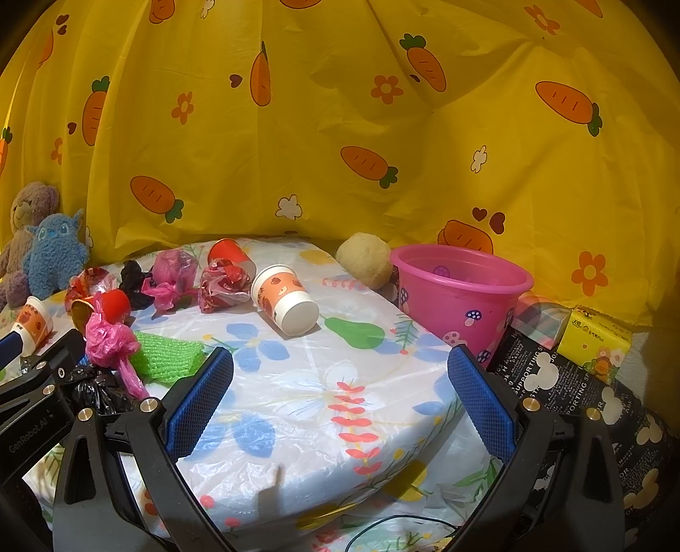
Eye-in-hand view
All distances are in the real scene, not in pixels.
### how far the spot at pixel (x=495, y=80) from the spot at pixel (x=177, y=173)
I get 0.786 metres.

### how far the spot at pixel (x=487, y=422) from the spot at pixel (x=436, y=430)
I get 0.184 metres.

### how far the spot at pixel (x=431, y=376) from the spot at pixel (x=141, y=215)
I get 0.698 metres.

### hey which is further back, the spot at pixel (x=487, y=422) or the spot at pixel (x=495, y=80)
The spot at pixel (x=495, y=80) is farther.

